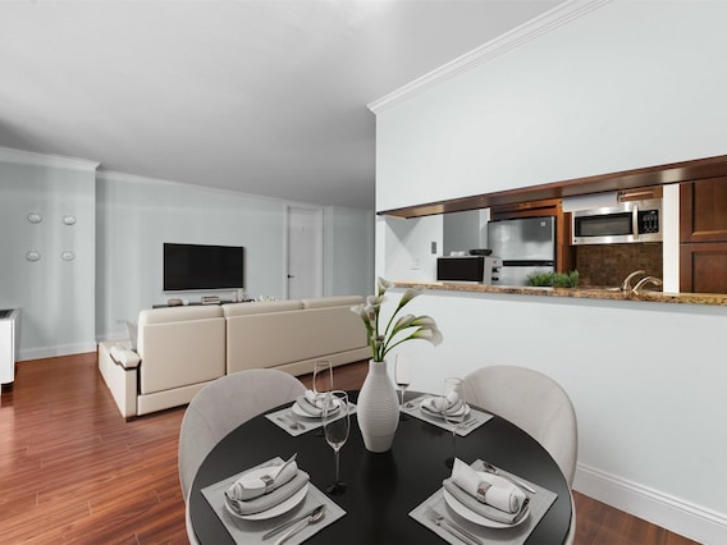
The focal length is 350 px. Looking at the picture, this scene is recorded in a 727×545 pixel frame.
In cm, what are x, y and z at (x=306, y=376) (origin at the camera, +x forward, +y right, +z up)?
(389, -63, -116)

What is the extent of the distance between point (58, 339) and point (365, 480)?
18.2 feet

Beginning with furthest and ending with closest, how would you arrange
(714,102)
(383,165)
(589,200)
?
(383,165) > (589,200) > (714,102)

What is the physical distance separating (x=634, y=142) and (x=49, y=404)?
15.4 feet

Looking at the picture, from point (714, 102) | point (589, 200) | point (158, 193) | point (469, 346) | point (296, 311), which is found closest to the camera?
point (714, 102)

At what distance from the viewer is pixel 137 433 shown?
2.64 metres

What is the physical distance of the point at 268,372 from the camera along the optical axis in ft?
5.12

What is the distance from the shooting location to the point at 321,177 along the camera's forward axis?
5492mm

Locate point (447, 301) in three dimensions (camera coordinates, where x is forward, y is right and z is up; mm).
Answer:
(2470, 606, -207)

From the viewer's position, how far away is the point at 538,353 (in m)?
1.99

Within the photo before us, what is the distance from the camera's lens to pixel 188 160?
466 centimetres

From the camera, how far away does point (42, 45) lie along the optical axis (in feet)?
7.44

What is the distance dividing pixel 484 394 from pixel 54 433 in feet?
10.2

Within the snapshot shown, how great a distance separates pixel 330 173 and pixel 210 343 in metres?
3.12

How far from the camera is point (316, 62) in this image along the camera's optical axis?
2.35 meters

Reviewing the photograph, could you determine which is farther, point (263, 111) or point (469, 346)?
point (263, 111)

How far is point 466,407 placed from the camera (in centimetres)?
122

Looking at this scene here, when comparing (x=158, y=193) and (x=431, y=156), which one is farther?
(x=158, y=193)

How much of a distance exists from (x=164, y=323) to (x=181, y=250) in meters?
3.45

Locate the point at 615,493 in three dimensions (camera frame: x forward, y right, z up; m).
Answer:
(1.70, 1.27, -1.11)

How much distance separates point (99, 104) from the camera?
3.06 m

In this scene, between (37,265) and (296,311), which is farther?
(37,265)

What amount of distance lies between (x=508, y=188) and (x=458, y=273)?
0.89 meters
